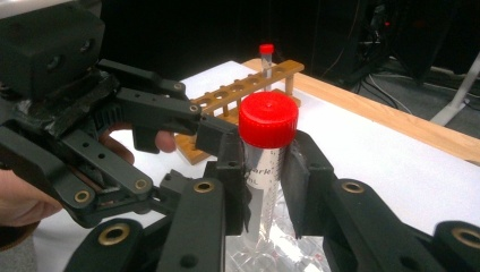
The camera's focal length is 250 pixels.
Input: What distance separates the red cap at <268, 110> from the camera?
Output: About 3.0 inches
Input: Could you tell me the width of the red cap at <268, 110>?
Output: About 0.7 inches
